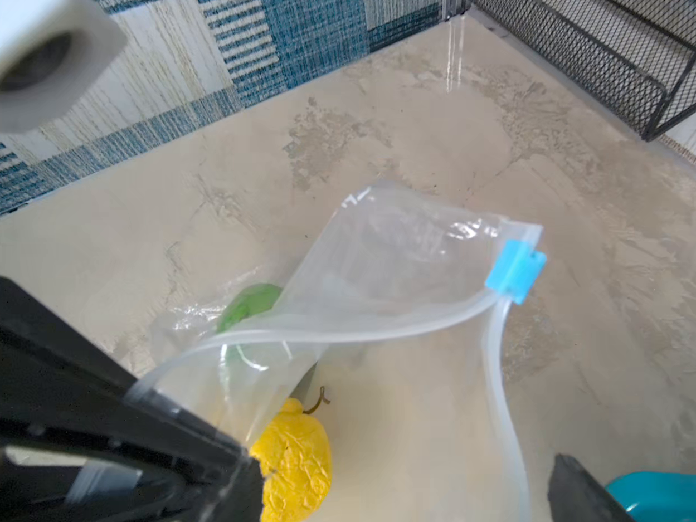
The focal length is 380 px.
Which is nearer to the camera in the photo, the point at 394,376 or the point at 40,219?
the point at 394,376

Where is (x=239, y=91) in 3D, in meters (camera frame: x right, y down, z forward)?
(-0.144, -0.218, 0.552)

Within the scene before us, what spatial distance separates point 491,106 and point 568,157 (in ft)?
0.36

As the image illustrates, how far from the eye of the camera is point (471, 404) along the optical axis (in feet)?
0.90

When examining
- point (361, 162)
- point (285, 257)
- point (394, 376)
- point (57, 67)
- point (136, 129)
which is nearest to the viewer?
point (57, 67)

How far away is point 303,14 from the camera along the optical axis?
1.698 ft

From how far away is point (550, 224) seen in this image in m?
0.34

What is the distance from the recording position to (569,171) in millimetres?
366

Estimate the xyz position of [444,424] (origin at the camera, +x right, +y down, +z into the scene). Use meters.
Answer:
(0.073, 0.114, 0.270)

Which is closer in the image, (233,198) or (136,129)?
(233,198)

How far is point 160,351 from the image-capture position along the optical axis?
1.132 feet

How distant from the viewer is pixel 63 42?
0.08 meters

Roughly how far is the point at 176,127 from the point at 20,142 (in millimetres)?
157

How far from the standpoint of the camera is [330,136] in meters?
0.45

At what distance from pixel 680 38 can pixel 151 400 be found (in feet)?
1.58

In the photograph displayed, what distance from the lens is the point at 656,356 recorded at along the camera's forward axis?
0.26 meters

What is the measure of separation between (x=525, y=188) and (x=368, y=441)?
0.27m

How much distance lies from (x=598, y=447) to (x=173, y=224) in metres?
0.42

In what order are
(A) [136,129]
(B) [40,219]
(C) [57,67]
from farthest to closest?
(A) [136,129]
(B) [40,219]
(C) [57,67]

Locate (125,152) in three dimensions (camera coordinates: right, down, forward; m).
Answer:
(-0.282, -0.131, 0.543)

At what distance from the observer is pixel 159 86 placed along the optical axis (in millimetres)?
507

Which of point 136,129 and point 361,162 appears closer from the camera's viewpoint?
point 361,162

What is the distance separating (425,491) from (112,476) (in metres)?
0.21
